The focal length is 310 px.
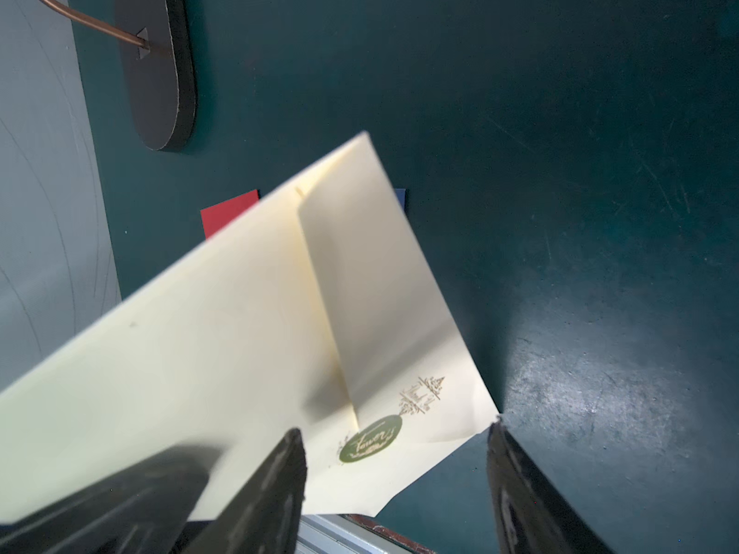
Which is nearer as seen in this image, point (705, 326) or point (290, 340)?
point (290, 340)

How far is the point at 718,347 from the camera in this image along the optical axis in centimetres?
14.7

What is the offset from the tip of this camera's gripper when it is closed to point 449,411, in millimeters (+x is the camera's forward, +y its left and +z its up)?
(63, -35, -16)

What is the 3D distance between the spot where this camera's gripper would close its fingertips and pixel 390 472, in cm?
10.3

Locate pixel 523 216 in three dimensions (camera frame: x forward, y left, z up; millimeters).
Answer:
(190, -98, 36)

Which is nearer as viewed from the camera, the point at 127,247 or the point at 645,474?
the point at 645,474

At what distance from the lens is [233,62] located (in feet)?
1.06

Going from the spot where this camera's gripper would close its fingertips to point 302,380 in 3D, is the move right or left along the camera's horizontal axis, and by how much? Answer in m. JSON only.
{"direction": "left", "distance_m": 0.026}

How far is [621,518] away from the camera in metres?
0.18

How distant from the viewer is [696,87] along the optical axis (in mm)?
139

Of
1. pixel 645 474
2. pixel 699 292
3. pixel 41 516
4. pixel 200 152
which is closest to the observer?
pixel 41 516

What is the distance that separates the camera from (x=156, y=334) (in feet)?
0.23

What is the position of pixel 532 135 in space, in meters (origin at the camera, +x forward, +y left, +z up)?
(0.181, -0.099, 0.080)

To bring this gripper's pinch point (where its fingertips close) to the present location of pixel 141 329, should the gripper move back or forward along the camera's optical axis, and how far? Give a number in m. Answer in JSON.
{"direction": "back", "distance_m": 0.027}

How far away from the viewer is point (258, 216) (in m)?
0.07

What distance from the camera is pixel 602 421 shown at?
0.18 m

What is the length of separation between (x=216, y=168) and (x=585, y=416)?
1.323 ft

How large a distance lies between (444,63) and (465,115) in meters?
0.04

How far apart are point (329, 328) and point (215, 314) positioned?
0.093ft

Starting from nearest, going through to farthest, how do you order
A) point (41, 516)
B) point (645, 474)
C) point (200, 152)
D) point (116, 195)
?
point (41, 516) → point (645, 474) → point (200, 152) → point (116, 195)

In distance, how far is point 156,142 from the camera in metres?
0.39

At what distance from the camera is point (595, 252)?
0.562ft

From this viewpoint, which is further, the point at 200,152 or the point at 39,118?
the point at 39,118

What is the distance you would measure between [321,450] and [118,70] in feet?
1.90

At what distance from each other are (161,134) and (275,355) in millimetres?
408

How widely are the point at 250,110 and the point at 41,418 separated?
31.4 cm

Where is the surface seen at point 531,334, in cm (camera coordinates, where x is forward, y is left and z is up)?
(19.7, -10.7, -3.5)
